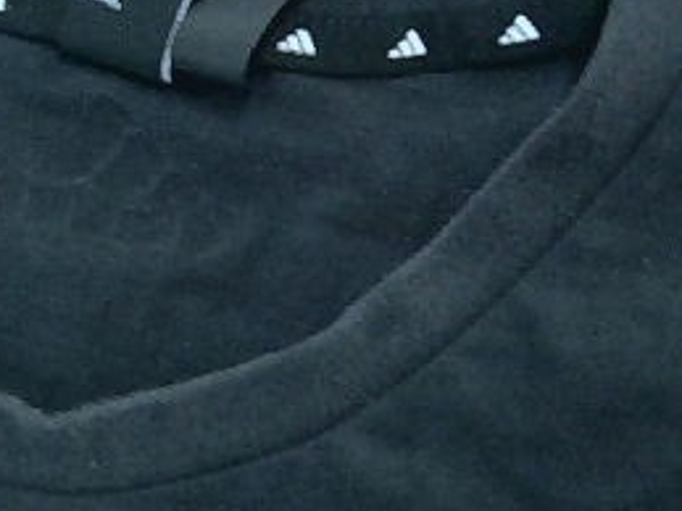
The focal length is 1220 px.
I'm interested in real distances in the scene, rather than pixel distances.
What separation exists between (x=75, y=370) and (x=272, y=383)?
0.035m

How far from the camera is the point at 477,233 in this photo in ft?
0.667

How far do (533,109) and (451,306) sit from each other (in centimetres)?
3.7

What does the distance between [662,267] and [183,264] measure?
8.0 centimetres

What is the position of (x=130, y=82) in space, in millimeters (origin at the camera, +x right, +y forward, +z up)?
(-38, 215, 31)

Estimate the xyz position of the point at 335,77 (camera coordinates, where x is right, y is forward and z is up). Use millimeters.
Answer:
(-1, 210, 31)

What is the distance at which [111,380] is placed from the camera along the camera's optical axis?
209 mm

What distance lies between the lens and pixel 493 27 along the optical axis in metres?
0.208

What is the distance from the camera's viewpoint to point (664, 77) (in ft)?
0.651

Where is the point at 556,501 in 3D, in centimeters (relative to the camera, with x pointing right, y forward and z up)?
(3.4, 19.7, -3.9)

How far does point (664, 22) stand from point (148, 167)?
3.57 inches

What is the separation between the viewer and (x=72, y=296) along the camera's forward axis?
21.1 cm

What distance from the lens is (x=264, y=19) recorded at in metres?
0.204

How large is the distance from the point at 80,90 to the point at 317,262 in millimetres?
53

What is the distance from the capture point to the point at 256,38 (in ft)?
0.668

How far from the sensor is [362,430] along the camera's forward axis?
7.91 inches

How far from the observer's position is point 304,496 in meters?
0.201
